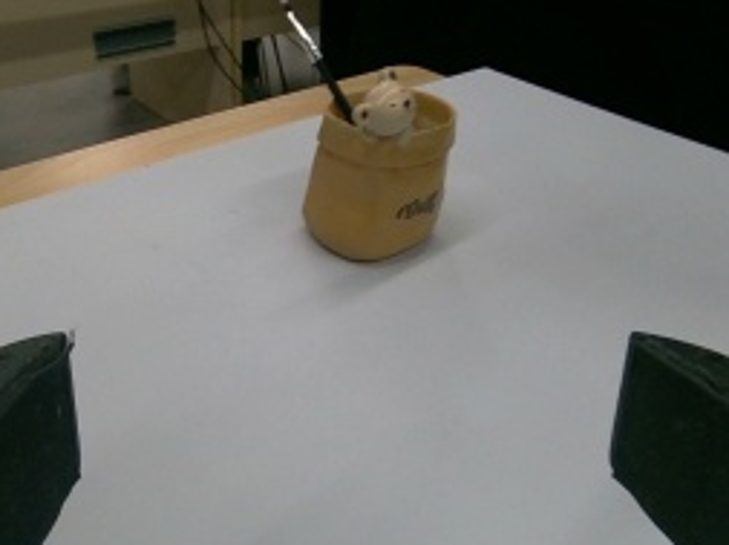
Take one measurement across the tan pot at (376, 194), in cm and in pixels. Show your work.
Real size ≈ 7.3 cm
Edge pixels: (314, 162), (441, 186)
Size in pixels = √((441 − 314)² + (186 − 162)²) = 129 px
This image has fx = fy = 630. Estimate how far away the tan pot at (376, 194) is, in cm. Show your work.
Depth = focal length × real size / size in pixels = 630 × 7.3 / 129 = 35.7 cm
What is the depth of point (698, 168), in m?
0.48
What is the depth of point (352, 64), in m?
1.51
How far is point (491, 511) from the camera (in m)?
0.24
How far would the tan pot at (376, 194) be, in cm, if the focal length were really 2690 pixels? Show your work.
Depth = focal length × real size / size in pixels = 2690 × 7.3 / 129 = 152.2 cm
